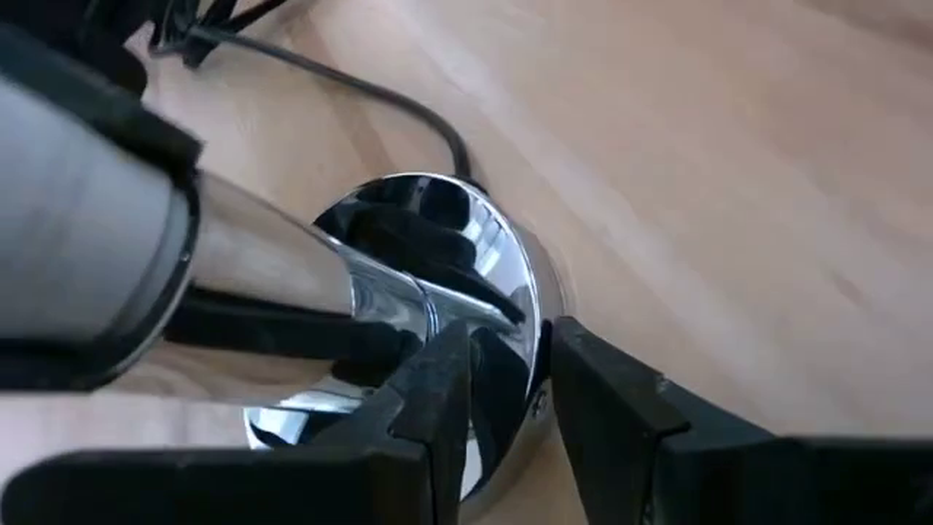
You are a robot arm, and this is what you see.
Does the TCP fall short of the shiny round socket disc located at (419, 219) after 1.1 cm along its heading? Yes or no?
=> yes
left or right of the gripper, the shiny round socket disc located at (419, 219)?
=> Looks like left.
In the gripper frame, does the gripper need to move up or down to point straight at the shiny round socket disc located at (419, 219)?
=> The gripper should go up.
